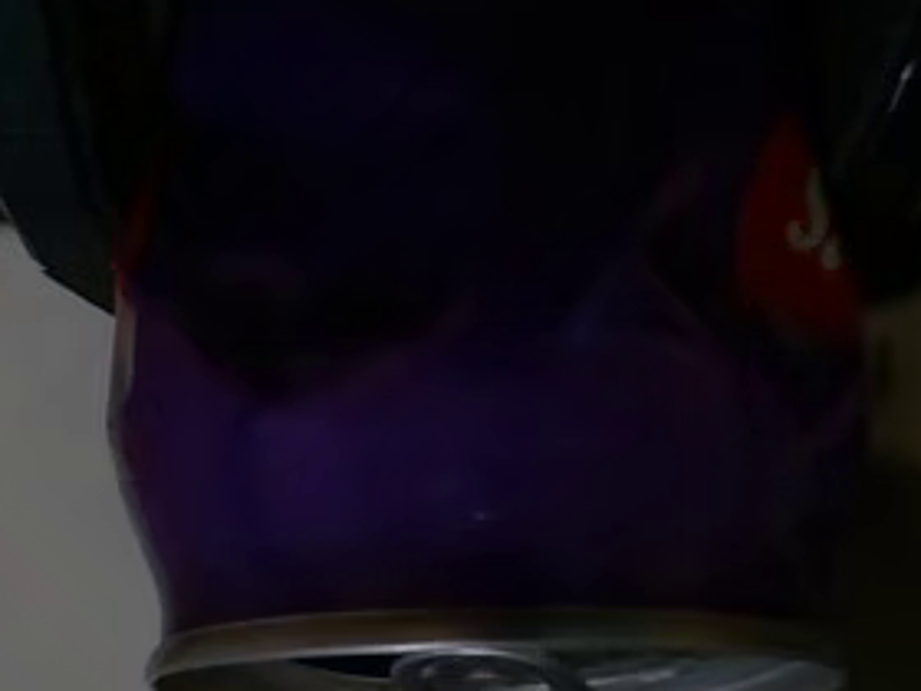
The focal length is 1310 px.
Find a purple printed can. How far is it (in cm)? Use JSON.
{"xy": [485, 419], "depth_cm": 6.9}
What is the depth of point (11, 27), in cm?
6.9
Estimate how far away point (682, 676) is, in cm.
8.8
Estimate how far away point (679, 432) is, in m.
0.071
